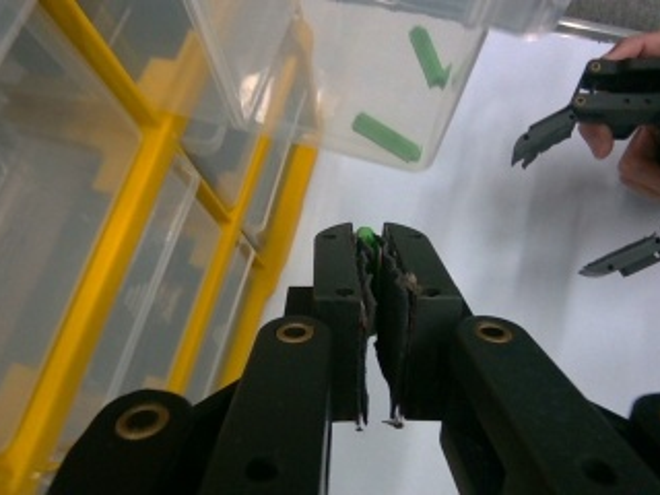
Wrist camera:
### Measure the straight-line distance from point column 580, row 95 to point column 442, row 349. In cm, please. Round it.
24

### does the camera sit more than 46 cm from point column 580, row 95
No

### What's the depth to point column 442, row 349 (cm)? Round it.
8

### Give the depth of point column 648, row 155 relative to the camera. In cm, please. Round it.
30

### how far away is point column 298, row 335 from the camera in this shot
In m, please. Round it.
0.08

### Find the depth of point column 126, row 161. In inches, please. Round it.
6

